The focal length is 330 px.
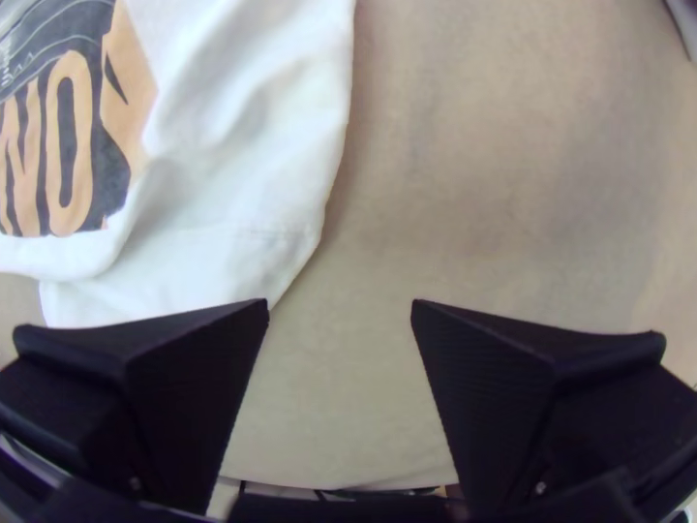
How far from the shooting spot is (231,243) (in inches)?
5.66

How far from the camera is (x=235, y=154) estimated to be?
12.4 centimetres

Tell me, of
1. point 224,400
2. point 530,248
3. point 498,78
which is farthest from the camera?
point 530,248

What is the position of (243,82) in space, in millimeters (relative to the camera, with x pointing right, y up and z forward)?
(-39, 65, 106)

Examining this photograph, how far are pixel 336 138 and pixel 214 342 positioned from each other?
0.291ft

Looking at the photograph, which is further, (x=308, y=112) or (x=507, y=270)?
(x=507, y=270)

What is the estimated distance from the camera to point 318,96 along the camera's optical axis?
0.375 ft

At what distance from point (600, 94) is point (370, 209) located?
13.4 cm

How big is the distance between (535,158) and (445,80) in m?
0.055

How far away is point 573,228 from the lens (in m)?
0.140

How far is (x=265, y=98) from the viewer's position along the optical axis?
0.111 metres

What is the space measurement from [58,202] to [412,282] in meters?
0.206

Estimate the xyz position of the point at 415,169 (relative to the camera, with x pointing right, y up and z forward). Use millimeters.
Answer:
(29, 39, 135)

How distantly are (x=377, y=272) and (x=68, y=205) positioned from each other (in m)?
0.177

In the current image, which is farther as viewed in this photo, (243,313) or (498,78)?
(498,78)

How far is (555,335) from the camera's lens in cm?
5.6

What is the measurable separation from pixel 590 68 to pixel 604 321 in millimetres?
145

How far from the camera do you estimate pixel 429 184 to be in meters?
0.137

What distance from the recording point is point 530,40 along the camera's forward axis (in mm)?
109

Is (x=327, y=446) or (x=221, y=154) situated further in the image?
(x=327, y=446)

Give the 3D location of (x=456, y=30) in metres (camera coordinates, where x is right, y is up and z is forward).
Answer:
(0.047, 0.097, 0.112)

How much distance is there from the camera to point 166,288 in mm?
156

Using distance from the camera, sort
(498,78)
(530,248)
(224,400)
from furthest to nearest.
1. (530,248)
2. (498,78)
3. (224,400)
